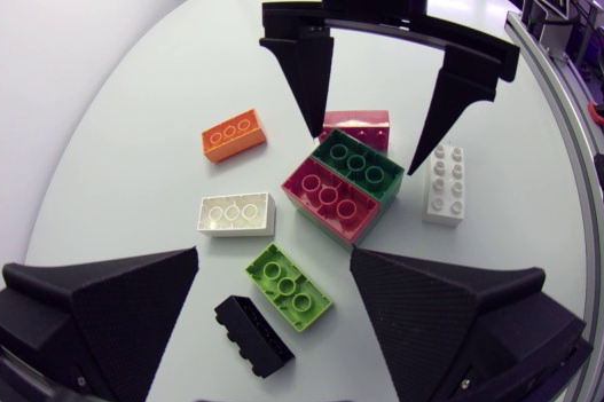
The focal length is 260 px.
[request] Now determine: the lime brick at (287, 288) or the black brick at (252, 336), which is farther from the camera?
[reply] The lime brick.
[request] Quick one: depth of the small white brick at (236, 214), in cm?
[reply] 21.4 cm.
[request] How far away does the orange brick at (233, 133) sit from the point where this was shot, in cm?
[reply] 25.4 cm.
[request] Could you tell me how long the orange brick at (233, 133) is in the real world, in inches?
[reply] 2.6 in.
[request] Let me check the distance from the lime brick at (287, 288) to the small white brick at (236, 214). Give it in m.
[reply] 0.074 m.
